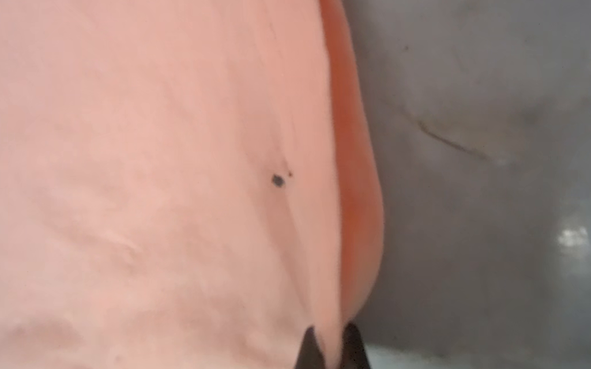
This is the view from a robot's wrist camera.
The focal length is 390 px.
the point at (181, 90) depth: 100 mm.
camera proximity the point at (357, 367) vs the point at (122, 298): The point at (357, 367).
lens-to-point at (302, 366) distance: 85 mm.
